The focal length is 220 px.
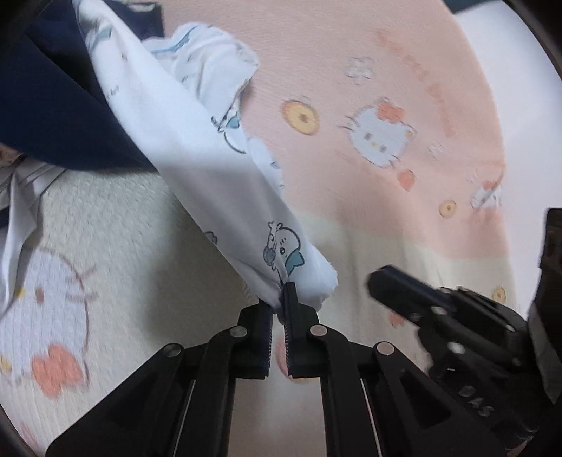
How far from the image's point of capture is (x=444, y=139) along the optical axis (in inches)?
13.61

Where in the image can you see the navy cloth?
(46,105)

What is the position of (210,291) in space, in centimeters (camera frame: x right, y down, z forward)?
(-4.4, 3.9, 13.4)

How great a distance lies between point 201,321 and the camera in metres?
0.123

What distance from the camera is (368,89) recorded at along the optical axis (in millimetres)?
276

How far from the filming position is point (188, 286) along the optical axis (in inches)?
5.00

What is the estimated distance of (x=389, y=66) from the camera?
0.234 metres

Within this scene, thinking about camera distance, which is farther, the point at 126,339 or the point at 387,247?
the point at 387,247

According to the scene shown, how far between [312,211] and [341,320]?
110mm

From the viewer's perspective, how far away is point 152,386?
0.143 ft

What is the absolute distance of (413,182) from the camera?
443 mm

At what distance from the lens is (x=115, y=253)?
10.5 centimetres

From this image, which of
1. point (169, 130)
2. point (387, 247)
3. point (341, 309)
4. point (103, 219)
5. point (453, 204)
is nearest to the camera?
point (169, 130)

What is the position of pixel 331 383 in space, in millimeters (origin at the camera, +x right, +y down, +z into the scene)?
(15, 42, 48)

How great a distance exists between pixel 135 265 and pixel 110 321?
39 mm

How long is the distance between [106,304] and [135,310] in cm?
1.9

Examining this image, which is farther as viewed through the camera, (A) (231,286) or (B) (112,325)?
(A) (231,286)

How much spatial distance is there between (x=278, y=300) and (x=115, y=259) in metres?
0.101

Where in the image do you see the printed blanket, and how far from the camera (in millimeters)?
(404, 88), 265 millimeters

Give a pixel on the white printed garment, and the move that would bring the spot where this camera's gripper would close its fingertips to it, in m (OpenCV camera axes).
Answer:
[197, 148], offset (-0.033, -0.070, -0.049)
